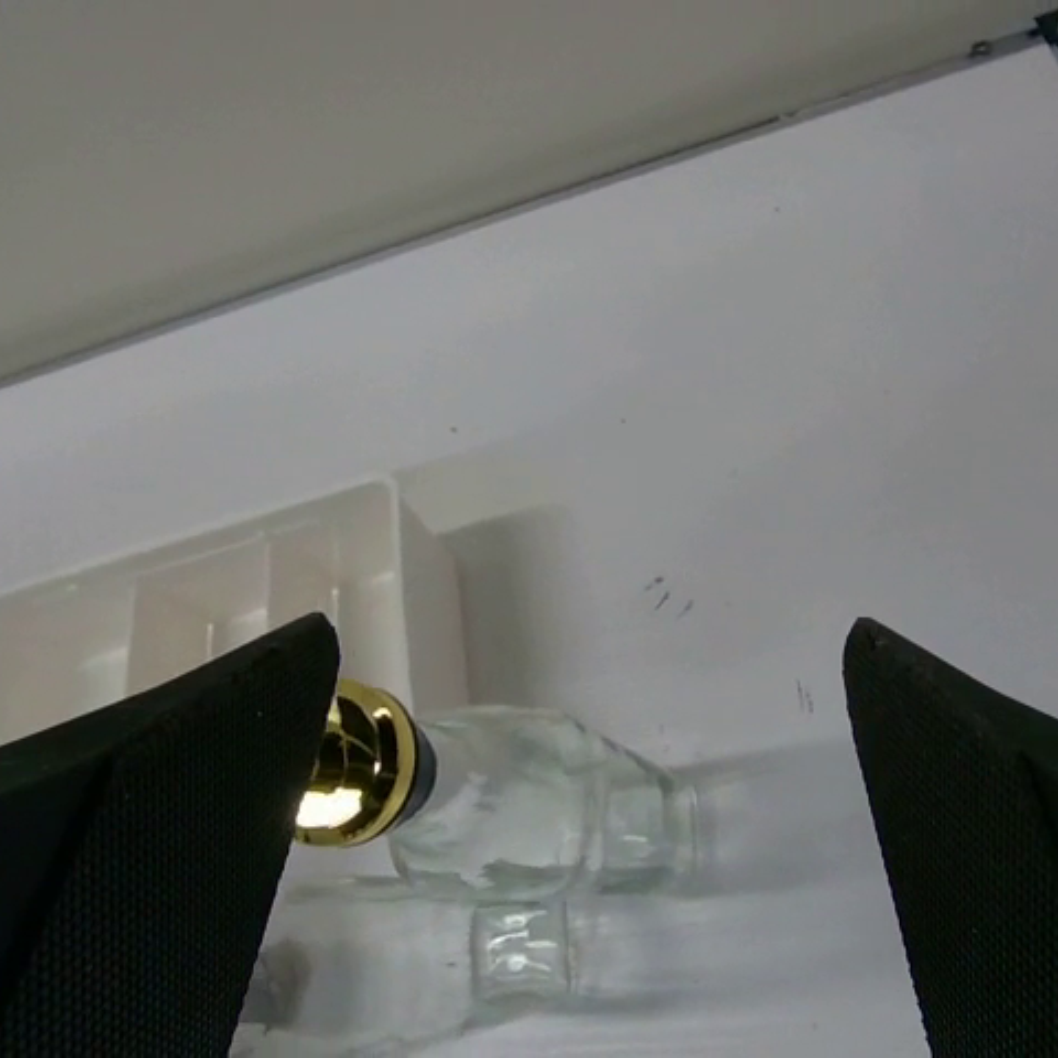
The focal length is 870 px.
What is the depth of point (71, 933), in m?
0.079
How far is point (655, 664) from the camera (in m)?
0.441
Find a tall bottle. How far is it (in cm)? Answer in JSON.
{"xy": [501, 803], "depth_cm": 22.9}
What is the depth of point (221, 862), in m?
0.107
